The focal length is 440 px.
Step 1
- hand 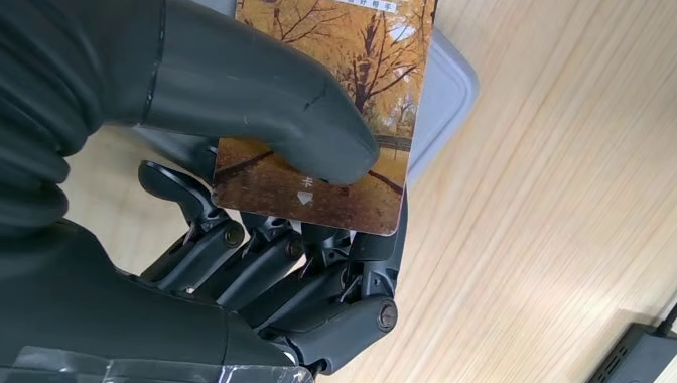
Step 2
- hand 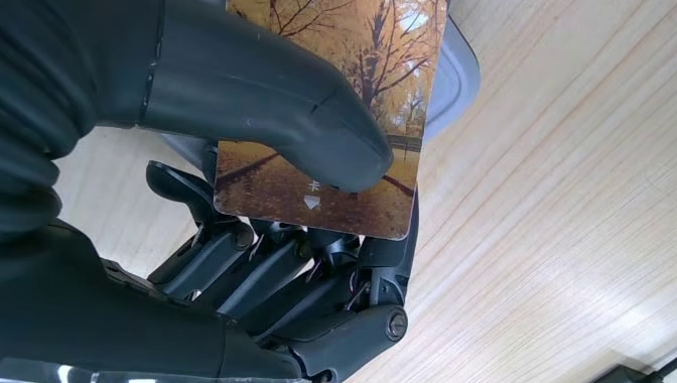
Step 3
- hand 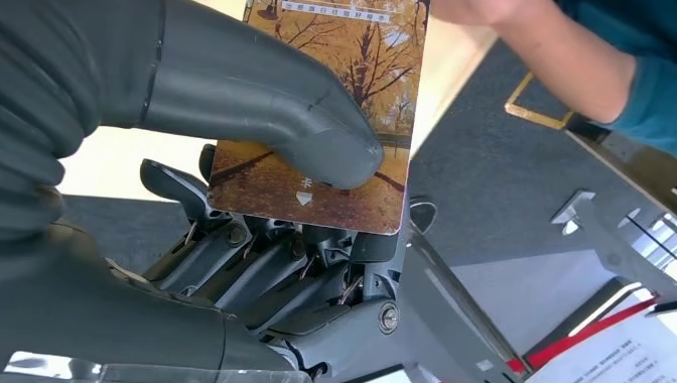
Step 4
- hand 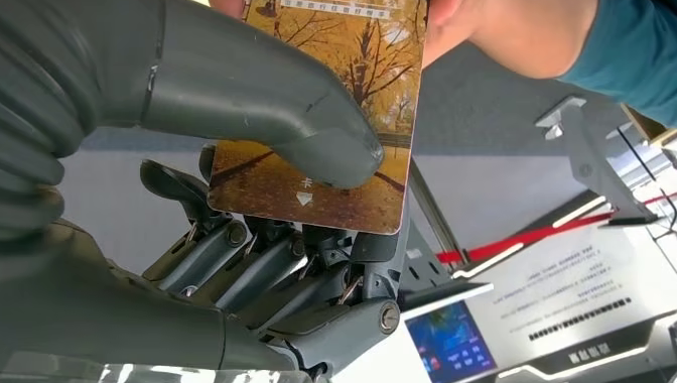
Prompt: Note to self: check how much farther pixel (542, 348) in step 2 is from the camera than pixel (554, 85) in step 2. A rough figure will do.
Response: 6 cm

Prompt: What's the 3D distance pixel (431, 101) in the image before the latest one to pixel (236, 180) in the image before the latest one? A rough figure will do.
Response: 40 cm

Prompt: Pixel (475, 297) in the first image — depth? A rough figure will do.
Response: 24 cm

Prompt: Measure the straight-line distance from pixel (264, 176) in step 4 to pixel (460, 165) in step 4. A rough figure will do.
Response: 300 cm

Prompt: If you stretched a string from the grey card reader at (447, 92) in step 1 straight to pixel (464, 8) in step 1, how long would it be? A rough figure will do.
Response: 4 cm

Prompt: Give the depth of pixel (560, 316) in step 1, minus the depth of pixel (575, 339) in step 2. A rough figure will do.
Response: 7 cm

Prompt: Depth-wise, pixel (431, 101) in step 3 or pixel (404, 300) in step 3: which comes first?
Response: pixel (431, 101) in step 3

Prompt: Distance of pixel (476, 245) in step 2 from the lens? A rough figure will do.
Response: 17 cm

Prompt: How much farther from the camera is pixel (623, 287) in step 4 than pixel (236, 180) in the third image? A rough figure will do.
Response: 422 cm

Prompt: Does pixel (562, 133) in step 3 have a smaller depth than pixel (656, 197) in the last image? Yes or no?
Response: yes

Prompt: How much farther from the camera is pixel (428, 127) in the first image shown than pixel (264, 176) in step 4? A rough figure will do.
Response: 4 cm

